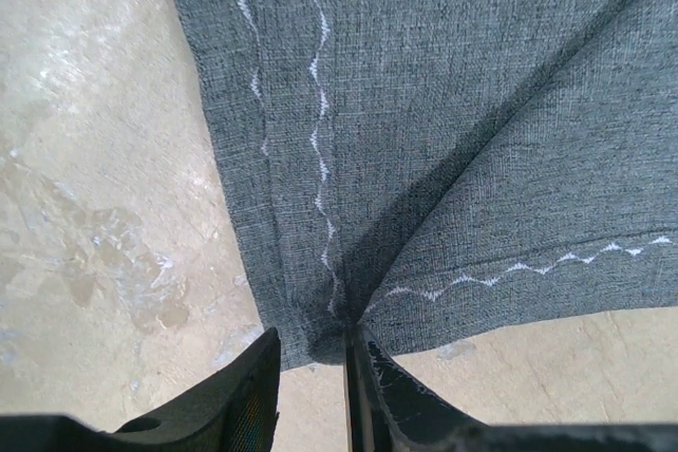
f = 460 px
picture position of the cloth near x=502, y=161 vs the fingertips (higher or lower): Higher
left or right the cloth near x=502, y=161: Right
